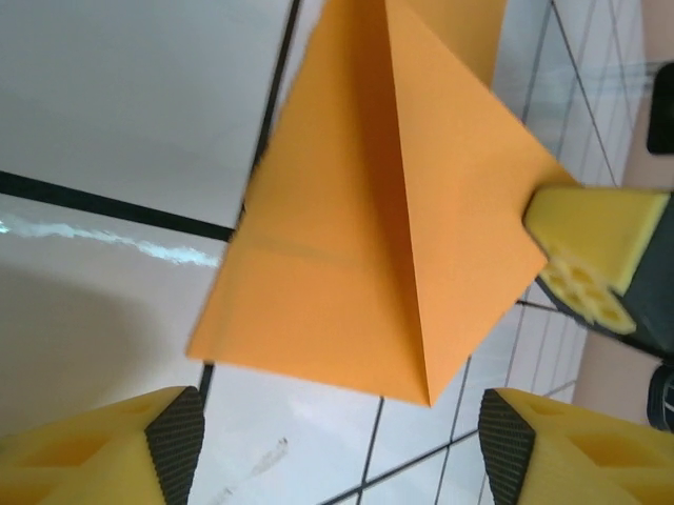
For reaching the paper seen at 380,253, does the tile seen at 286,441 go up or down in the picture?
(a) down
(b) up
(b) up

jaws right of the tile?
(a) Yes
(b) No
(a) Yes

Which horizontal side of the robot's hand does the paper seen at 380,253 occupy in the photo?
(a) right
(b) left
(a) right

